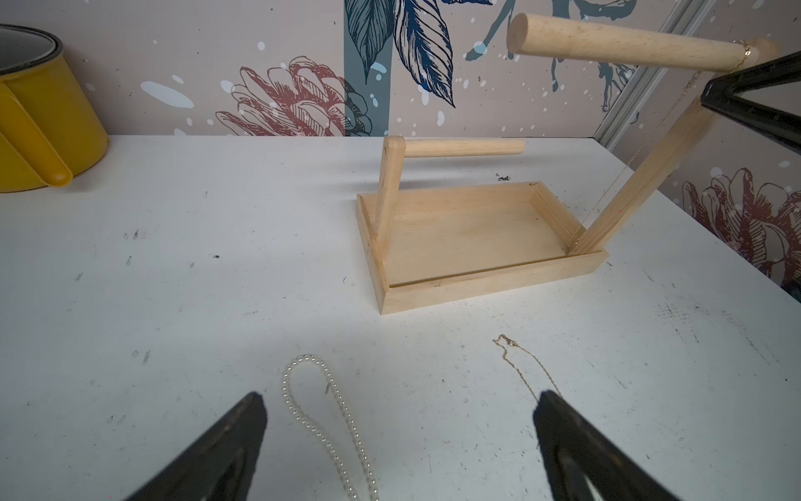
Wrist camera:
Would a move to the left bring the gripper in line with the wooden rod seen at (538, 35)? -> No
Suppose you drive the end effector forward by 0.1 meters. Would you still come up short of the wooden rod seen at (538, 35)? -> Yes
how much up/down does the arm need to go, in the tool frame, to face the wooden rod seen at (538, 35) straight on -> Up: 0.114 meters
Tell me whether the pale natural-wood jewelry display stand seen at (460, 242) sits left of the fingers. -> No
Compute the depth of the pale natural-wood jewelry display stand in camera coordinates. -> 0.388 meters
